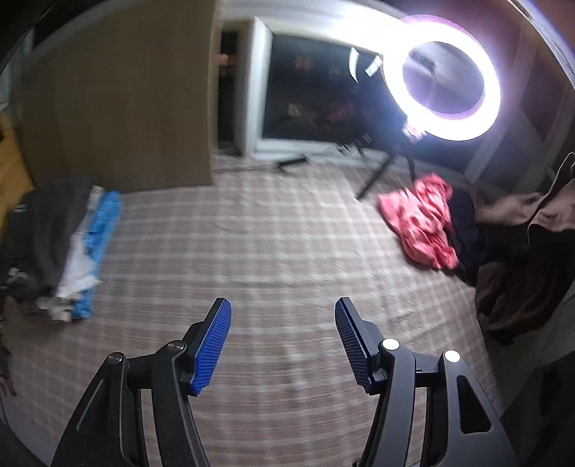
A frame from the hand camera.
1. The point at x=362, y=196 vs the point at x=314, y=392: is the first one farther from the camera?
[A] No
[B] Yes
B
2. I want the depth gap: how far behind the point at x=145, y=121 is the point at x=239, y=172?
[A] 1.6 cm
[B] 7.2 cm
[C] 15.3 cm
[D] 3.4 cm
C
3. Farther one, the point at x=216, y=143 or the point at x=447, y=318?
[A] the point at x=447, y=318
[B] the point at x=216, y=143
B
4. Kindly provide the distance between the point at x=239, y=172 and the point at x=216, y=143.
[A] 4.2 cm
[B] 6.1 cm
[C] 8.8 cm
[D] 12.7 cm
D
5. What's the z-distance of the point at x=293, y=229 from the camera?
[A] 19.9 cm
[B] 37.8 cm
B
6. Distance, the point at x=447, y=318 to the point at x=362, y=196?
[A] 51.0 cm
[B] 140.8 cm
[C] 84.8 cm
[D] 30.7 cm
D
